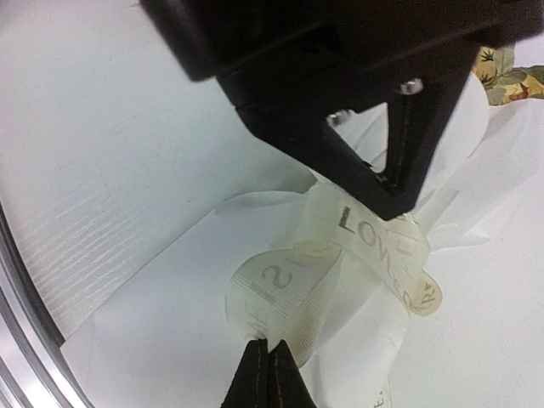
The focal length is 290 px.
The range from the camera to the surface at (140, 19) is 196 millimeters.
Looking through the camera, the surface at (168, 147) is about 183 millimeters away.
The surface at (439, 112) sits 75 millimeters from the camera.
